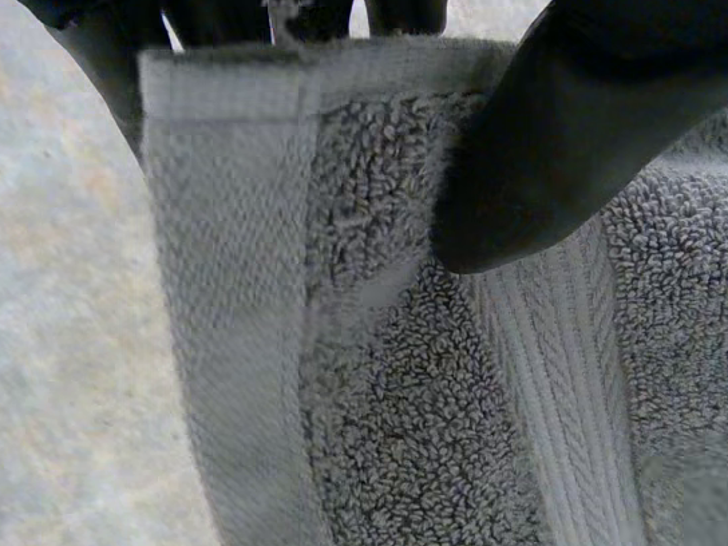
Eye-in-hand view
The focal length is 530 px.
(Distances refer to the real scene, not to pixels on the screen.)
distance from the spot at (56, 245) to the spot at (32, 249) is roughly 2.2 cm
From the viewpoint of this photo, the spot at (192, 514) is 56.9 cm away.
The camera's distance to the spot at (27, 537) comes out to 51.6 cm.
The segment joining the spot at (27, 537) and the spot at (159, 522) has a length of 12.0 cm.
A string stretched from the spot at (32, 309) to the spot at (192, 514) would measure 27.2 cm.
